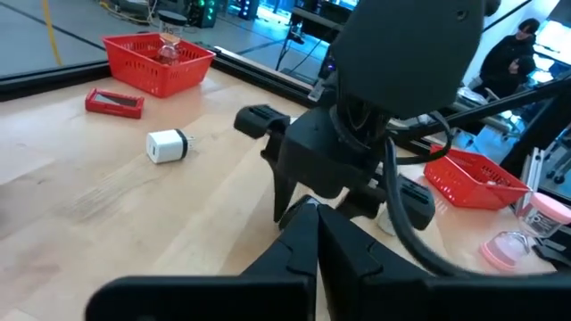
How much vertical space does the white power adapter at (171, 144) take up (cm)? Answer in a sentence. In this pose, the height of the white power adapter at (171, 144) is 3.0 centimeters.
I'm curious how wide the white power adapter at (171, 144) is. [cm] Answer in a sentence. For the white power adapter at (171, 144), the width is 4.4 centimeters.
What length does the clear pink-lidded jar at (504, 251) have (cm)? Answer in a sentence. At its longest, the clear pink-lidded jar at (504, 251) measures roughly 5.4 centimeters.
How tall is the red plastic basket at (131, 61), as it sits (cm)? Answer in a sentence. In this pose, the height of the red plastic basket at (131, 61) is 5.4 centimeters.
